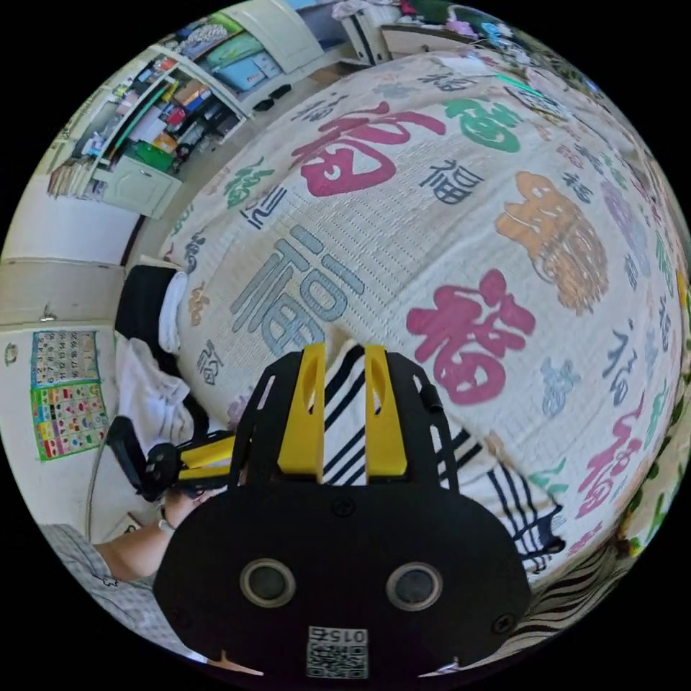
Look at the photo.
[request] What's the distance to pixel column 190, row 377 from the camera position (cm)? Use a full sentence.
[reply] Measured from the camera, pixel column 190, row 377 is 30.5cm away.
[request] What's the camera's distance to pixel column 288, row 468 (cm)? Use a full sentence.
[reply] The image puts pixel column 288, row 468 at a depth of 5.9cm.
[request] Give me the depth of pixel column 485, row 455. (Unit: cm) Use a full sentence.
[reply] Pixel column 485, row 455 is at a depth of 19.5cm.
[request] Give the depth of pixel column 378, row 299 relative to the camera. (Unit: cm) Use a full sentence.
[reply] From where the picture was taken, pixel column 378, row 299 is about 21.7cm away.
